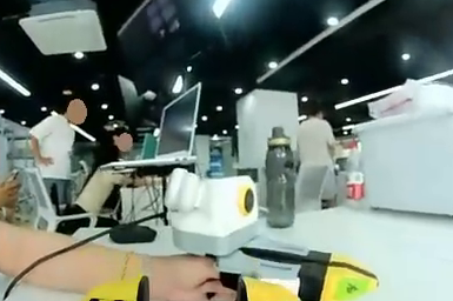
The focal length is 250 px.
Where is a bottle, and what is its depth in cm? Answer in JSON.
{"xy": [280, 161], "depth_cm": 57.4}
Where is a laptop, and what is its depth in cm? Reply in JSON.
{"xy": [175, 147], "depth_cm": 86.9}
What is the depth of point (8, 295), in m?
0.190
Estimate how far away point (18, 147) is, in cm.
380.7
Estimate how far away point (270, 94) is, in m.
4.951
